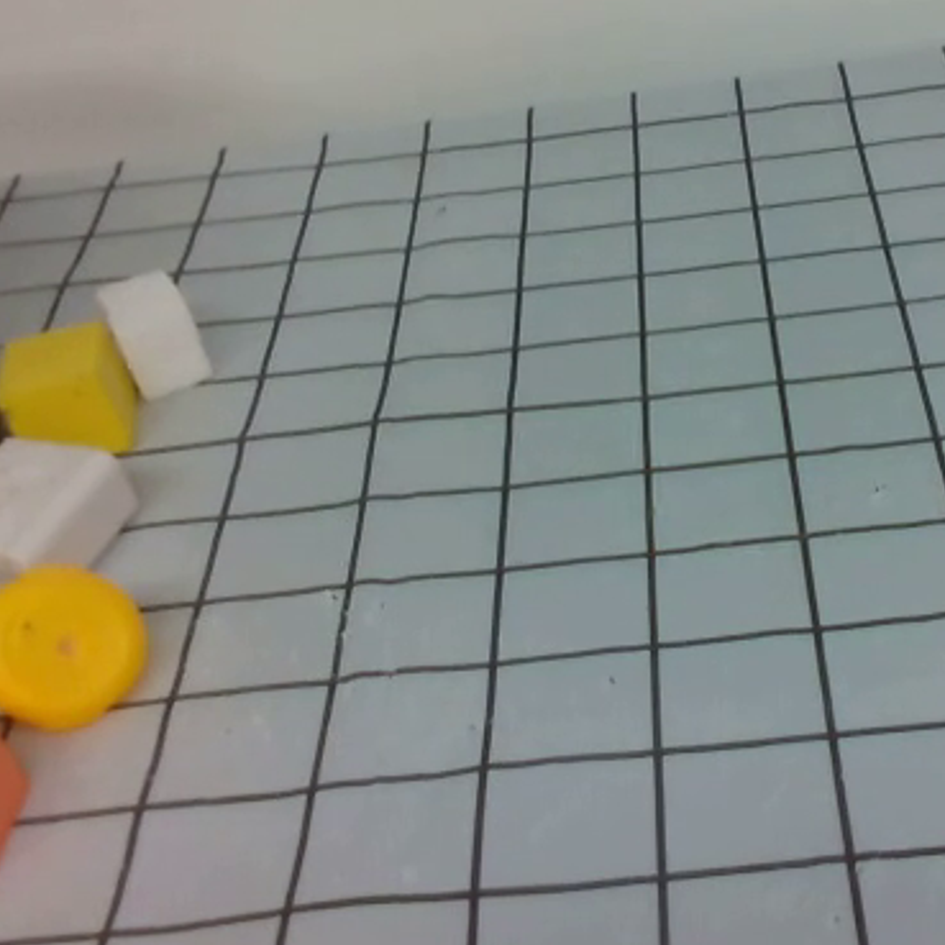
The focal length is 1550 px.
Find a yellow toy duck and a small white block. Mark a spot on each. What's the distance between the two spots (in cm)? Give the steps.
Yellow toy duck: pixel (52, 646), depth ~ 44.9 cm
Small white block: pixel (157, 331), depth ~ 57.2 cm
Gap in the image plane ~ 10.2 cm
Depth gap = 57.2 - 44.9 = 12.3 cm
Total distance = sqrt(gap in the image plane**2 + depth gap**2) = sqrt(10.2**2 + 12.3**2) = 16.0 cm
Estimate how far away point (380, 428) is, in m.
0.555
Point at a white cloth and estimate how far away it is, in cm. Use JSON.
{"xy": [892, 467], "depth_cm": 51.0}
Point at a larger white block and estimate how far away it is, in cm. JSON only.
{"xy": [21, 510], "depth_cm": 49.8}
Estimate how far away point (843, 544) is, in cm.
48.5
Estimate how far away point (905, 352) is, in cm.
55.7
